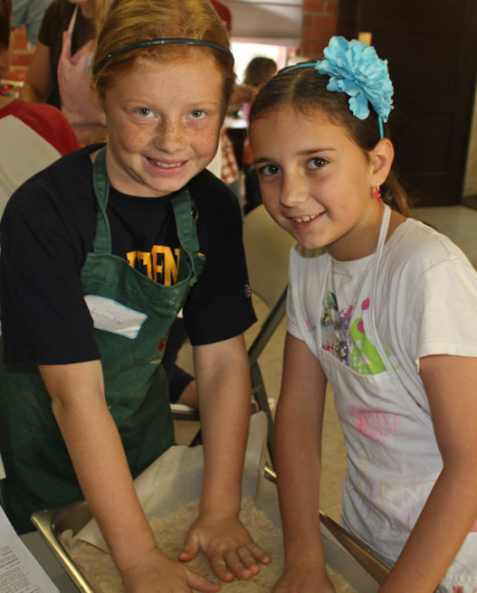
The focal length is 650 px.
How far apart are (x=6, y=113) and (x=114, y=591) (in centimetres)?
92

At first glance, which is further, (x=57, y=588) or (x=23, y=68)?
(x=23, y=68)

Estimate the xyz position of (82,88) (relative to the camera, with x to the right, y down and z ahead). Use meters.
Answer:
(-0.45, -0.60, 1.88)

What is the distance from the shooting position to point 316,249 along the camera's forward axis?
1013 mm

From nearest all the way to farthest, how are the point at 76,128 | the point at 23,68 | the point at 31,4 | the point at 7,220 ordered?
1. the point at 7,220
2. the point at 76,128
3. the point at 31,4
4. the point at 23,68

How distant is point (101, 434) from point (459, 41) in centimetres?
488

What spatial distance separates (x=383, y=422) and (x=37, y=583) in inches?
18.4

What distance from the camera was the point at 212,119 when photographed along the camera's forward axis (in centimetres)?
87

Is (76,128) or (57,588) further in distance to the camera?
(76,128)

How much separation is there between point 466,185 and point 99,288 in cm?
495

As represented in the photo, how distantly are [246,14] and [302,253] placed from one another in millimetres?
4295

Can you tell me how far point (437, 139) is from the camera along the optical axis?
505cm

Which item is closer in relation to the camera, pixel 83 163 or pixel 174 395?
pixel 83 163

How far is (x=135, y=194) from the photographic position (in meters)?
0.93

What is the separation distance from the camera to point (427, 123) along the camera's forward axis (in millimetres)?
4984

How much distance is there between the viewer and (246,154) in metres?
4.12

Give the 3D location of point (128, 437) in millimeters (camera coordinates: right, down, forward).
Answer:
(-180, 229, 1063)

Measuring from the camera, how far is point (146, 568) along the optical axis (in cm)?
77

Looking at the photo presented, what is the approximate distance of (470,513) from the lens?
2.37ft

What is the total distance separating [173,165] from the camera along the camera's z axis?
861 mm

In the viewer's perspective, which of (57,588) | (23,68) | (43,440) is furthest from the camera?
(23,68)

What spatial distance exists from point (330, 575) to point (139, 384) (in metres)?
0.40

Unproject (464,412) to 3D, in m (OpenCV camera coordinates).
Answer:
(0.25, 0.13, 0.73)
